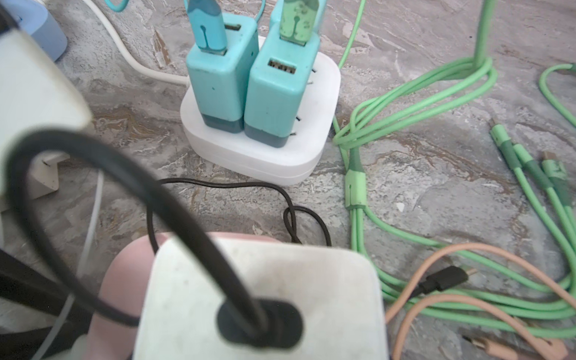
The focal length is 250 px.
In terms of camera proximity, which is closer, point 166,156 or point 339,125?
point 166,156

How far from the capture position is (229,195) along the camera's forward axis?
16.4 cm

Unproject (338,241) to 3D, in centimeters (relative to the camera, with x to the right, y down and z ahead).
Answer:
(2.9, 3.5, 16.3)

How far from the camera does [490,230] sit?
180 millimetres

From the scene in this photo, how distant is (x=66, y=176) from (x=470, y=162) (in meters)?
0.286

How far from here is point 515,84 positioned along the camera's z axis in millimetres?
239

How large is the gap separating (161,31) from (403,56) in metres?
0.228

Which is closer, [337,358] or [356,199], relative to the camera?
[337,358]

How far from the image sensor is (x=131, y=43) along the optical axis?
0.210 m

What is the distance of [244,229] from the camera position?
157 millimetres

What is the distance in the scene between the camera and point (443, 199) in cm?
18.5

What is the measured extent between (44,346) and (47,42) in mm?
216

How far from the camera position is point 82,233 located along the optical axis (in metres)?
0.140

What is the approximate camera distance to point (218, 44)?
4.11 inches

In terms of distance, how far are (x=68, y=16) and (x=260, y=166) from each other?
0.855 ft

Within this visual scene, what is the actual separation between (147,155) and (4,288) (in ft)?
0.335

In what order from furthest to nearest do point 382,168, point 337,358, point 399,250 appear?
point 382,168 > point 399,250 > point 337,358

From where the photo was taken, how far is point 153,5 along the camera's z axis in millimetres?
235

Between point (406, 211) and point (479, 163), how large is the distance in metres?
0.070

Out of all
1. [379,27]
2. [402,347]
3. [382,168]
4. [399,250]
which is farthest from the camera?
[379,27]

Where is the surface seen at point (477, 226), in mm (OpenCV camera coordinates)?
(116, 27, 180)

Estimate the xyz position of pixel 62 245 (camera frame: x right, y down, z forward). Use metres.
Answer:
(-0.139, 0.038, 0.136)

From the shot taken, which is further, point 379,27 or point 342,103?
point 379,27
